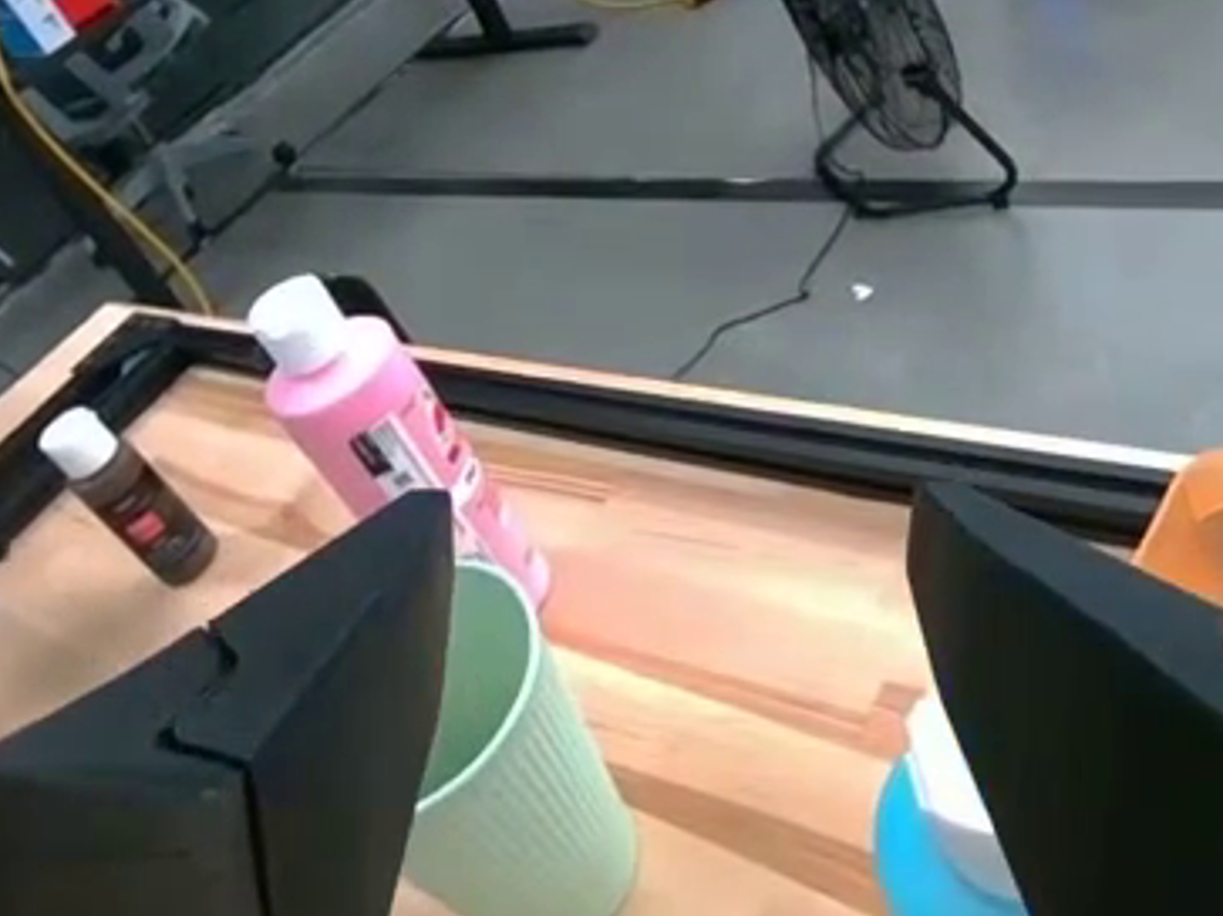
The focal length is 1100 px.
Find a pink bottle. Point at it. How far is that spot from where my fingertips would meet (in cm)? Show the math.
Where the fingertips would meet: at (705, 522), depth ≈ 10.9 cm
Pink bottle: at (348, 392), depth ≈ 36.3 cm
Forward = object depth - fingertip depth = 36.3 - 10.9 = 25.4 cm
Right of the fingertips ≈ -9.4 cm
Down from the fingertips ≈ 0.0 cm
Distance = √(forward² + right² + down²) = √(25.4² + (-9.4)² + 0.0²) = 27.1 cm
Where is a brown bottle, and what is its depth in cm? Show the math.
Position in the image: (116, 483)
Edge pixels: (53, 420), (203, 570)
Apparent size = √((203 - 53)² + (570 - 420)²) = 212 px
Physical size ≈ 10.4 cm
Depth = focal length · physical size / apparent size = 1100 · 10.4 / 212 = 54.0 cm
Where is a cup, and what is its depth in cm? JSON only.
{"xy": [520, 853], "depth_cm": 29.0}
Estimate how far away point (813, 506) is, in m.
0.428
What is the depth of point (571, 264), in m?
2.324
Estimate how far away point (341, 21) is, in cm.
430.5
